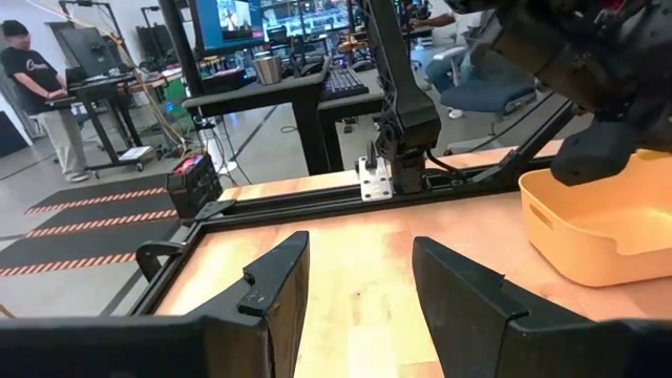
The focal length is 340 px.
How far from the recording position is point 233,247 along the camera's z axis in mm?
538

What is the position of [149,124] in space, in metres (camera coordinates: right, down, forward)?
(-2.355, -0.846, 4.205)

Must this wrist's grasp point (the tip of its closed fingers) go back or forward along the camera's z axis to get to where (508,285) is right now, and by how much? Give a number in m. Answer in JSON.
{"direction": "back", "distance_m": 0.037}

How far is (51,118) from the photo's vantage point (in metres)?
3.365

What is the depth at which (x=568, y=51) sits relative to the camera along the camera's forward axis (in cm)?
27.3

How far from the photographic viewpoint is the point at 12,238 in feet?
8.898

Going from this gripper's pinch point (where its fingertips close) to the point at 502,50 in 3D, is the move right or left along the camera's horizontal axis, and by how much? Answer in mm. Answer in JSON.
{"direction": "right", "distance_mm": 133}

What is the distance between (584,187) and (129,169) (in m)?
4.280

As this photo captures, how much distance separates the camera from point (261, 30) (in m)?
1.442

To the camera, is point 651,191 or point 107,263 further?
point 107,263

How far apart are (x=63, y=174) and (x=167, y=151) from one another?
54.23 inches

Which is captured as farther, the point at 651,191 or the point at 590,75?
the point at 651,191

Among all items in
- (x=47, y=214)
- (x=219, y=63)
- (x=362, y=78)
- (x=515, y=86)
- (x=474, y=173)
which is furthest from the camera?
(x=47, y=214)

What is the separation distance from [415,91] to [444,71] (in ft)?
7.901

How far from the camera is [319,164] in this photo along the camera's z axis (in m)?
1.151

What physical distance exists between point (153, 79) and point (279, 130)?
1.527 meters

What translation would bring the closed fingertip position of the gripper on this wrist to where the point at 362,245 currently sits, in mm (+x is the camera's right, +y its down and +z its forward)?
(24, 56, 374)

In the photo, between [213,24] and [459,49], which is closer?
[213,24]

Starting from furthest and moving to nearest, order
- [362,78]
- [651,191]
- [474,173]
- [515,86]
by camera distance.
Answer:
1. [515,86]
2. [362,78]
3. [474,173]
4. [651,191]

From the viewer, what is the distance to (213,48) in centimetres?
99.5

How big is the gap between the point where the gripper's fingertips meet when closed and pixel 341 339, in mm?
273

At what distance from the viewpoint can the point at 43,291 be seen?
1.986 meters

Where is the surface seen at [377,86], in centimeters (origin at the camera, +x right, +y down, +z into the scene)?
(12.7, -34.9, 112.1)

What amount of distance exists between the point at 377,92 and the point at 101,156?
4068 millimetres

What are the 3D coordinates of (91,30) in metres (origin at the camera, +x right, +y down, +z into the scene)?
(-2.482, -1.623, 3.380)

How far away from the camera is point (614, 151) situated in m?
0.259

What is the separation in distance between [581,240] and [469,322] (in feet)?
1.063
